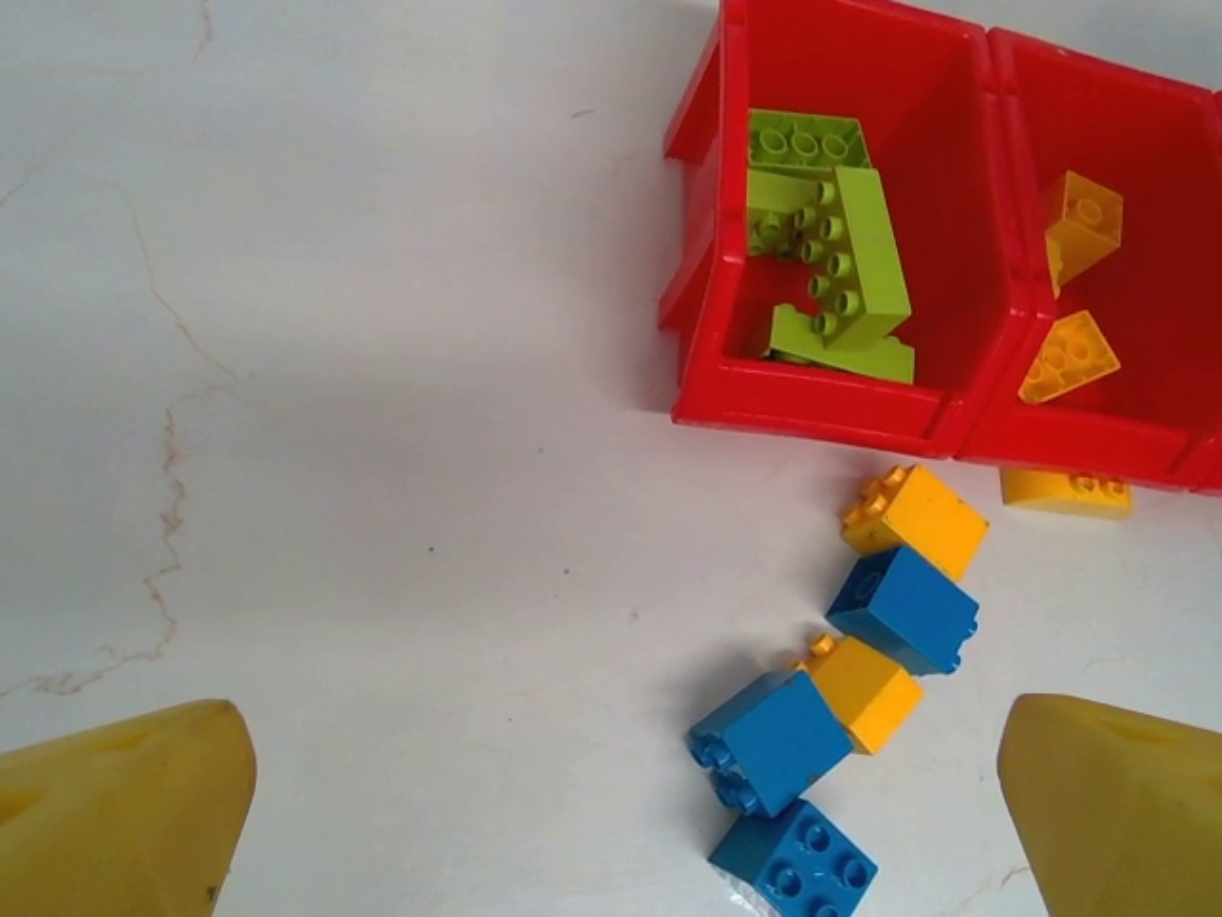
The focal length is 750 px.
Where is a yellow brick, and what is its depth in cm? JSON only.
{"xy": [1079, 495], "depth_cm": 32.5}
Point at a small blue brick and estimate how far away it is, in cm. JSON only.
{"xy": [774, 736], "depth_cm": 24.8}
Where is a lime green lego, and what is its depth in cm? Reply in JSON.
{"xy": [888, 358], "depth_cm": 30.2}
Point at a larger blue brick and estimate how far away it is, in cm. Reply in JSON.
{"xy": [795, 858], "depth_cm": 23.0}
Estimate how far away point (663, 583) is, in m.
0.287
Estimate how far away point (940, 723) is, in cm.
29.6
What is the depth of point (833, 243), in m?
0.289
